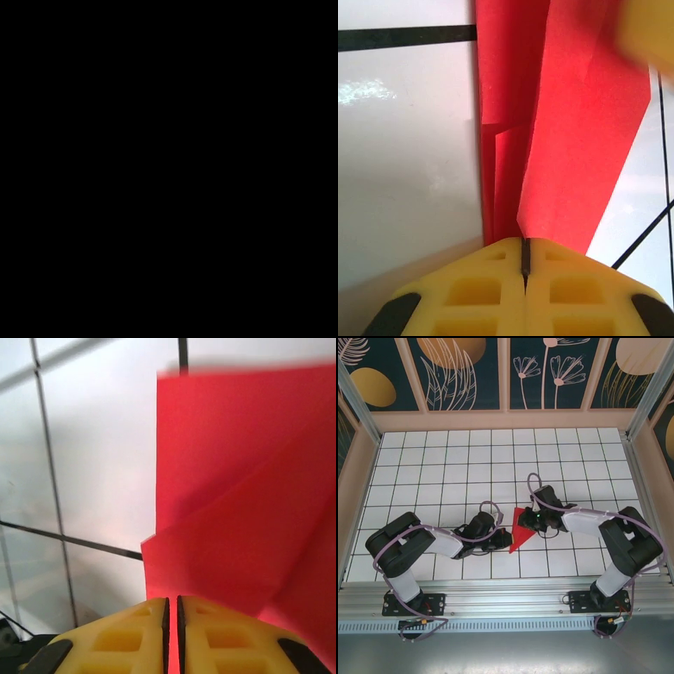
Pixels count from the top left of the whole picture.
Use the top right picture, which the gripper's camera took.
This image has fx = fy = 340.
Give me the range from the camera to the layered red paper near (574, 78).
11.0 centimetres
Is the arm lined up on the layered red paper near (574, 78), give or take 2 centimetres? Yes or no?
No
